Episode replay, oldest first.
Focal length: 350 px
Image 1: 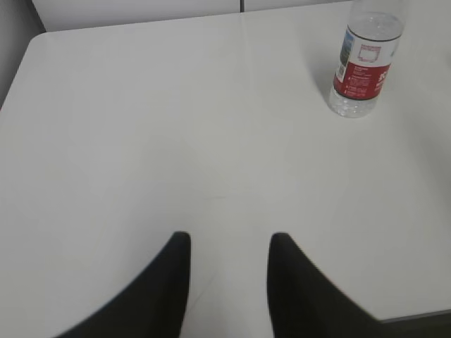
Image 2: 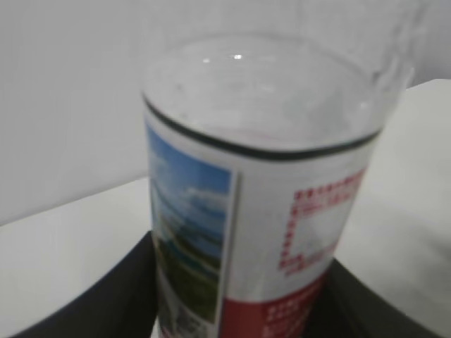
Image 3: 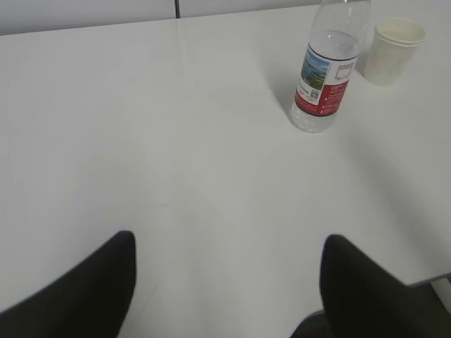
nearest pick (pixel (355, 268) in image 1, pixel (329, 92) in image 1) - Pixel (355, 268) in image 1
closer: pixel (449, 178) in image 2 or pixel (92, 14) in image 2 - Pixel (92, 14) in image 2
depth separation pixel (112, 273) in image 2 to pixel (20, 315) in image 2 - 15.3 cm
